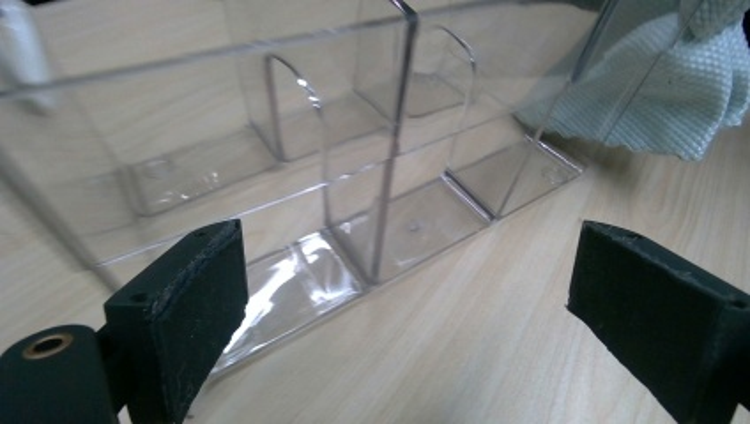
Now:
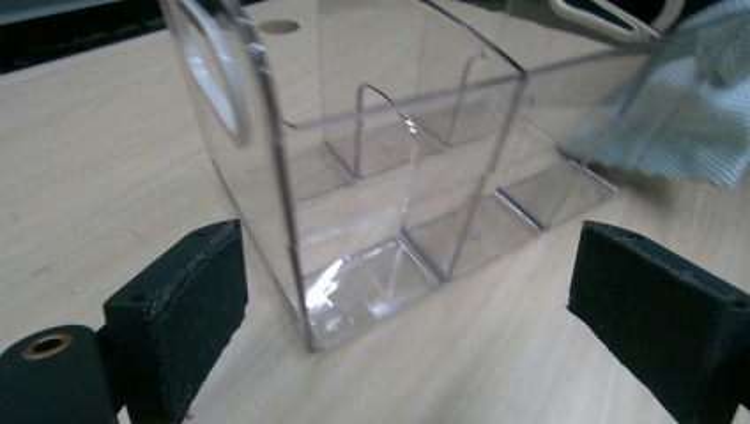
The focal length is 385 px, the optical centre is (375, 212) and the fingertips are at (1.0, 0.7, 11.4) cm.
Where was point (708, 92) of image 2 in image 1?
[677, 49]
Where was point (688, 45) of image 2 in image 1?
[669, 1]
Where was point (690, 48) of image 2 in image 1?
[672, 4]
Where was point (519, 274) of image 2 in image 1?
[462, 273]
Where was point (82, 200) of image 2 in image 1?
out of view
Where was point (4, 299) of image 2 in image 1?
out of view
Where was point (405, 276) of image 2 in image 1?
[326, 279]
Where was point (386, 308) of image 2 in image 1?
[299, 318]
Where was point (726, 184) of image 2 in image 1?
[693, 158]
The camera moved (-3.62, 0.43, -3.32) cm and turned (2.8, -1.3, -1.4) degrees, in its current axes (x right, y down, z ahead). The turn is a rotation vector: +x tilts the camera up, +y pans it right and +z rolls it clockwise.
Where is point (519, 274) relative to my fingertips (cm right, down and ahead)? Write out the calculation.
In image 1: (462, 273)
Lens distortion: small
With the camera's turn undone = (462, 273) rotated by (-2.8, 1.3, 1.4) degrees = (470, 295)
Parallax in x = 470 - 519 = -49 px
Pixels from centre = 470 - 375 = 95 px
Depth = (focal length · move right - pixels from centre · move ahead) / parallax = (385 · (-3.62) - 95 · (-3.32)) / (-49) = (-1393.7 - (-315.4)) / (-49) = -1078.3 / (-49) = 22.0 cm
Right of the camera = (x - centre x) · depth / focal length = (519 - 375) · 22.0 / 385 = 8.2 cm
Down from the camera = (y - centre y) · depth / focal length = (274 - 212) · 22.0 / 385 = 3.5 cm
From the fingertips = (right, down, depth) - fingertips = (8.2, 3.5, 22.0) - (1.0, 0.7, 11.4) = (7.2, 2.8, 10.6) cm
Between the fingers? no
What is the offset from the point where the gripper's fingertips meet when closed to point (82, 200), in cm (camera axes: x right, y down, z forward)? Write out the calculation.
In image 1: out of view, so can't triangulate
Estimated depth ≈ 24.3 cm
Right of the camera ≈ -18.7 cm
Down from the camera ≈ -0.8 cm
From the fingertips = (right, down, depth) - fingertips = (-18.7, -0.8, 24.3) - (1.0, 0.7, 11.4) = (-19.7, -1.5, 12.9) cm
Between the fingers? no
